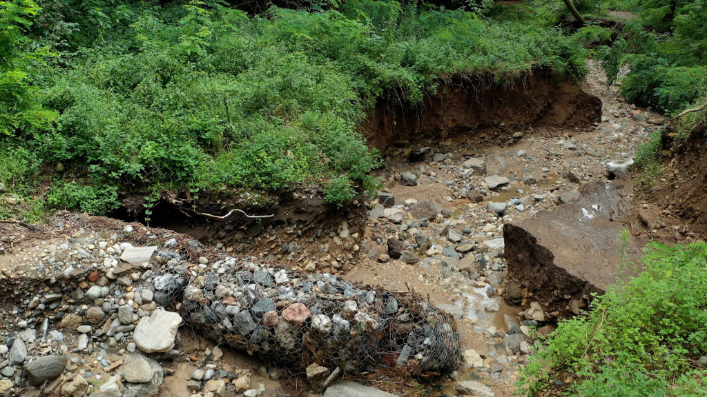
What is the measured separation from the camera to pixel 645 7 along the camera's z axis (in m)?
14.1

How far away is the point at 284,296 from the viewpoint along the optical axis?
141 inches

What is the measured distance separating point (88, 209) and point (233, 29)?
4.19m

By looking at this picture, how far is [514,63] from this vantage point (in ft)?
29.9

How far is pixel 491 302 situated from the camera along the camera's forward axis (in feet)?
16.8

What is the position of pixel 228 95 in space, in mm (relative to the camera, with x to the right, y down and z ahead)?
(-1514, -1247, 5480)

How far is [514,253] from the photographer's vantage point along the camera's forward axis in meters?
5.21

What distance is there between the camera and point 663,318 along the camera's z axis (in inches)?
123

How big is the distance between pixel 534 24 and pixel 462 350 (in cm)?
986

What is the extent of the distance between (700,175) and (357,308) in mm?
4534

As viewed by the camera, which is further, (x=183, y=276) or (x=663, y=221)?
(x=663, y=221)

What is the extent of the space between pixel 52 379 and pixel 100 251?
39.0 inches

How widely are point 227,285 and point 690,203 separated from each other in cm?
516

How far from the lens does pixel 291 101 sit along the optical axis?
590 cm

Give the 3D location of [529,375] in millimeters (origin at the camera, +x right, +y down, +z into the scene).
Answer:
(1280, 1290, 3305)

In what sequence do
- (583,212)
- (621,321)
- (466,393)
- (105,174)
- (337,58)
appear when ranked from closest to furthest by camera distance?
(621,321), (466,393), (105,174), (583,212), (337,58)

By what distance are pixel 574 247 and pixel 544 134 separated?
5.65 metres

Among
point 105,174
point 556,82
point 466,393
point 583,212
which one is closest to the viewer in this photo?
point 466,393

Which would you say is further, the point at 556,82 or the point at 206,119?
the point at 556,82

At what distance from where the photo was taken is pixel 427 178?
8172mm

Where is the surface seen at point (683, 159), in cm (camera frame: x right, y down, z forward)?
(422, -50, 580)

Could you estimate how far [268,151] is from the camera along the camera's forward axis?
508cm

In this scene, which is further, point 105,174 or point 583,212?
point 583,212
